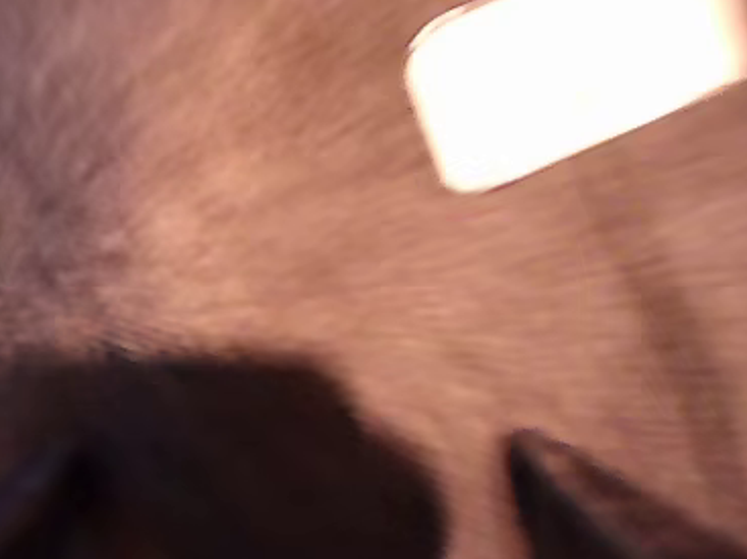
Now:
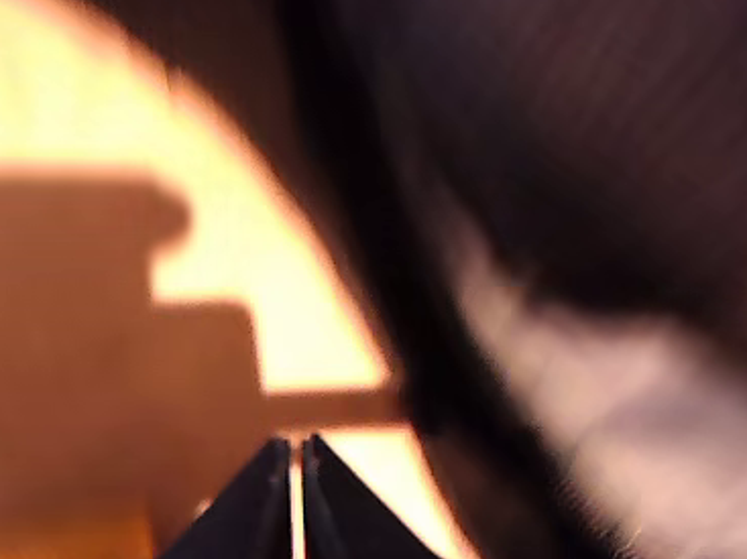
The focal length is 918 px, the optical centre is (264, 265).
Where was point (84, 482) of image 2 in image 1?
out of view
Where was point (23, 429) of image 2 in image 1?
out of view
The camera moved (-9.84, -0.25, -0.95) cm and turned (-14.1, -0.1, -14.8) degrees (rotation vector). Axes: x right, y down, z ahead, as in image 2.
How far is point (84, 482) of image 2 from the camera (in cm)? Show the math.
Match in image 1: out of view, so can't triangulate
Depth by eye ≈ 29.7 cm
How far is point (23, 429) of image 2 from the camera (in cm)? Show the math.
Match in image 1: out of view, so can't triangulate
Depth by eye ≈ 29.9 cm
